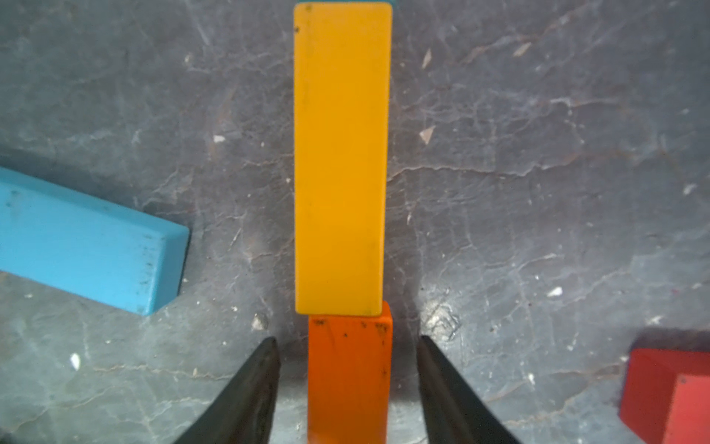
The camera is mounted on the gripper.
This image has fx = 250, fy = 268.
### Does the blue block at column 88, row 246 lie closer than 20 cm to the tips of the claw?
Yes

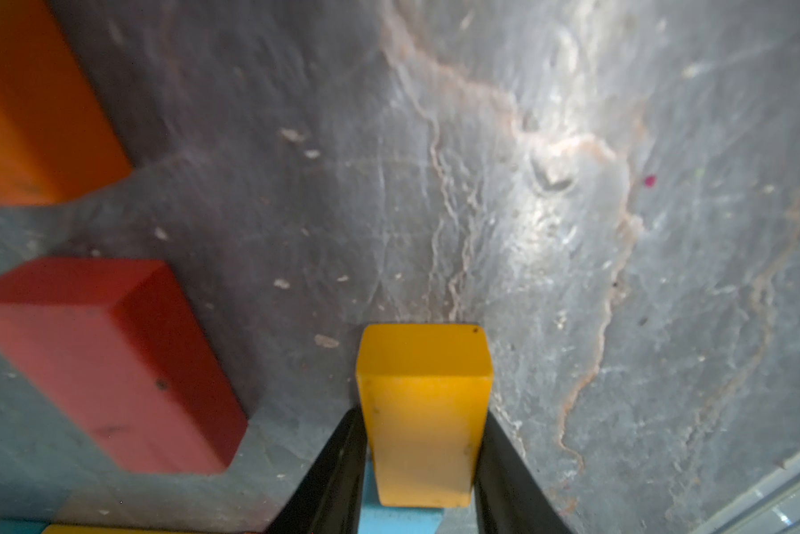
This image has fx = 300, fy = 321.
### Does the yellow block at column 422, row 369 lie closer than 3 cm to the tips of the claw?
No

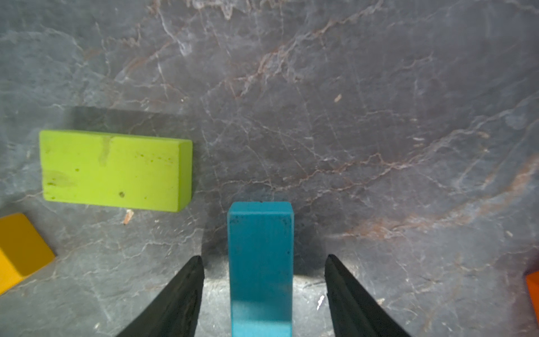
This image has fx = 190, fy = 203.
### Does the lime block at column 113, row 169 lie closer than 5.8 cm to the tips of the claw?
No

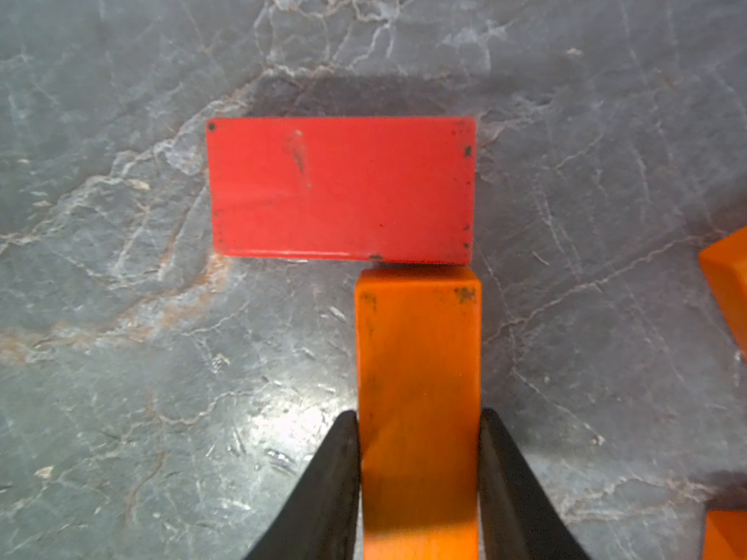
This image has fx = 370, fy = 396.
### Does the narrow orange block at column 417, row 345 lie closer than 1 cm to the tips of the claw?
No

